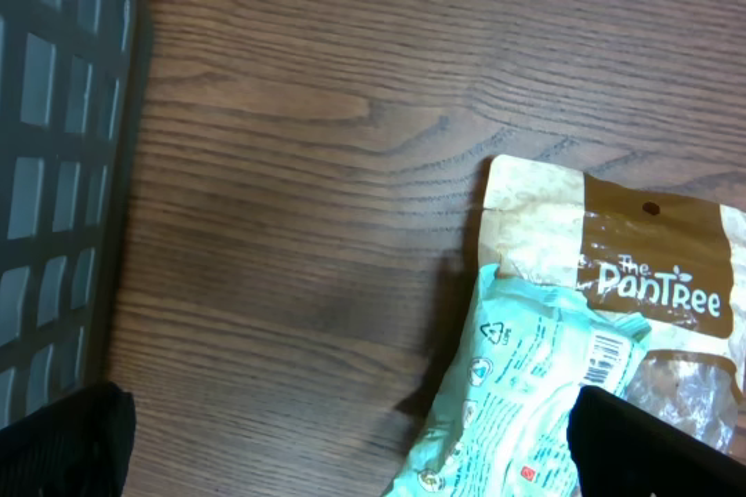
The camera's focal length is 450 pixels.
### If the image is given a quarter turn clockwise, would the teal packet @ (543, 349) end up above or below the PanTree pouch @ (666, 256)?
Above.

### From the camera's view, to catch the teal packet @ (543, 349) before it topples sideways into the PanTree pouch @ (666, 256), put the support on its left or right side?
Right.

